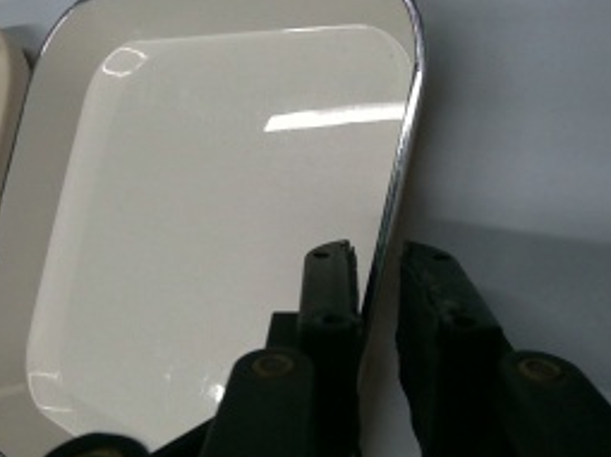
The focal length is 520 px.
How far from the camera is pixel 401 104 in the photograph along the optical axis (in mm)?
127

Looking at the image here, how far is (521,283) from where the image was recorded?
0.108 metres

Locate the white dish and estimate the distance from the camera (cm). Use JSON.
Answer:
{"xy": [212, 197], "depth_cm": 15.7}

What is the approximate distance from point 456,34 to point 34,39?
0.623 ft

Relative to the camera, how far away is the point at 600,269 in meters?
0.100

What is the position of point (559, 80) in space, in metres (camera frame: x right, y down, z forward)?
(0.054, -0.031, 0.109)

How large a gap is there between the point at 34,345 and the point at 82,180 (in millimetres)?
63

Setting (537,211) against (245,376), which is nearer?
(245,376)

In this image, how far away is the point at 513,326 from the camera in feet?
0.352

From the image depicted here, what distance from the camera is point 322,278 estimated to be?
0.086 metres

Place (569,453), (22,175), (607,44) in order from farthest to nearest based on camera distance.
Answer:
(22,175)
(607,44)
(569,453)

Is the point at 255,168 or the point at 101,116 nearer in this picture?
the point at 255,168

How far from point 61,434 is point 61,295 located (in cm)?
4.8

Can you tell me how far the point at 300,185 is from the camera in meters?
0.140

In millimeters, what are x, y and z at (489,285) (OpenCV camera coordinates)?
(40, 13, 112)

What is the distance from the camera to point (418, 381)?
0.264 ft

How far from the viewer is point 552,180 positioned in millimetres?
107

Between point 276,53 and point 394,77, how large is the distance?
1.58 inches
